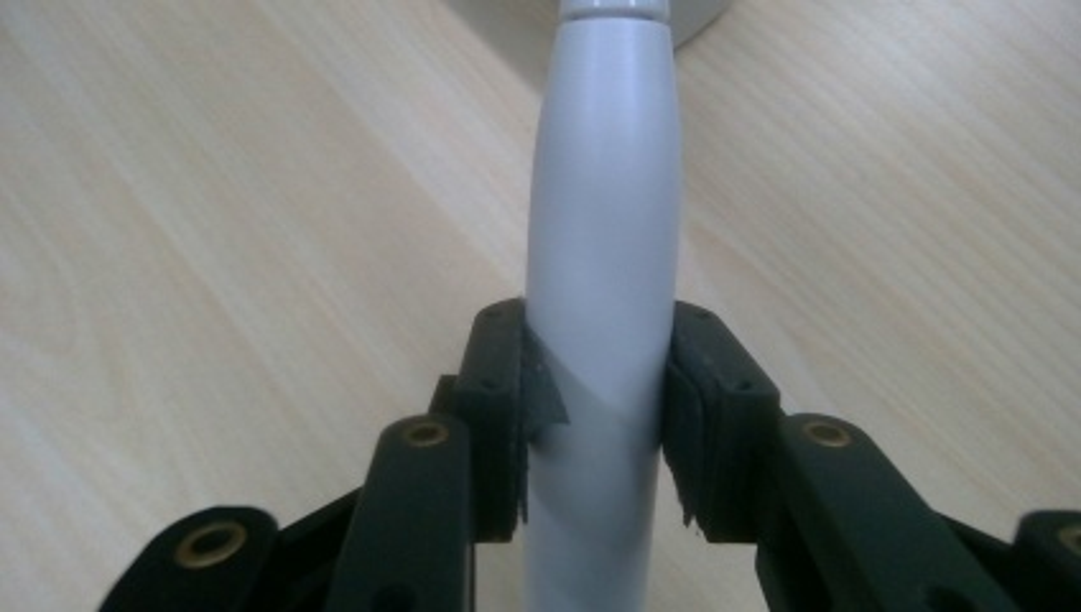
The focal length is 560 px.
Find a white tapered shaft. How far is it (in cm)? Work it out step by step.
Pixel: (605, 164)
Edge pixels: (525, 301), (670, 310)
Apparent span = √((670 - 525)² + (310 - 301)²) = 145 px
Real span ≈ 2.3 cm
Depth = focal length · real span / apparent span = 560 · 2.3 / 145 = 8.9 cm
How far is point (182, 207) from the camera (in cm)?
20.5
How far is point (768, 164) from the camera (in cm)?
21.3
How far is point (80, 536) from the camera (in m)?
0.178
